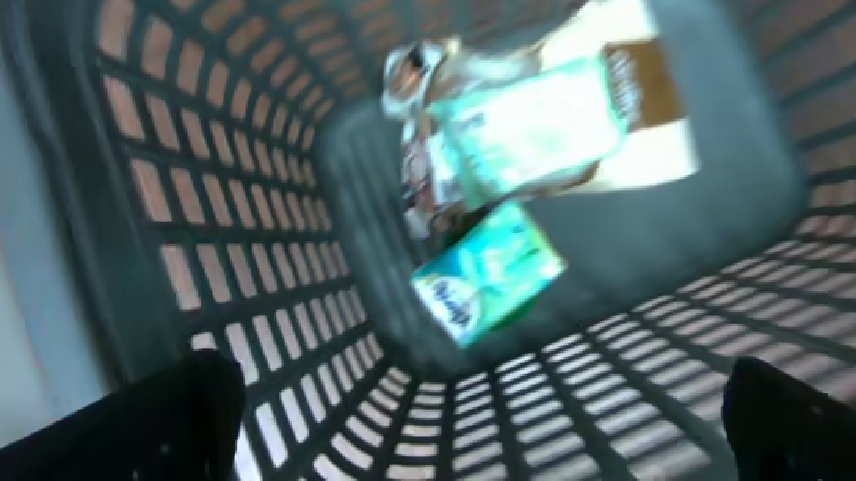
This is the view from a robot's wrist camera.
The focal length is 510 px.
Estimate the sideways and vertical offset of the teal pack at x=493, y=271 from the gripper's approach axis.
Right by 0.008m, then down by 0.089m.

